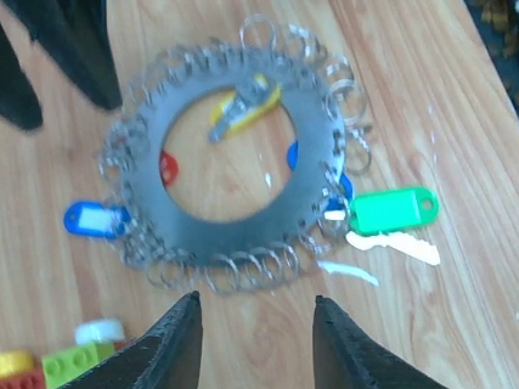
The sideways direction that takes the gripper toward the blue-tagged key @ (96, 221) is left.
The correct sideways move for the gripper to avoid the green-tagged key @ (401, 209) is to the left.
